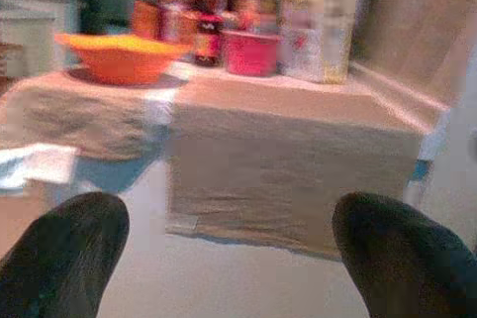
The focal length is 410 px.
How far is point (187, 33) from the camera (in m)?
0.805
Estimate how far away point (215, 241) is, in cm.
53.8
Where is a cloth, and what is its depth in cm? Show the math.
Location: (266, 159)
Opposite edges: (171, 146), (406, 183)
Span in pixels = √((406 - 171)² + (183 - 146)²) = 238 px
True span ≈ 27.3 cm
Distance from the camera = focal length × true span / span in pixels = 410 × 27.3 / 238 = 47.0 cm
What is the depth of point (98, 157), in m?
0.482
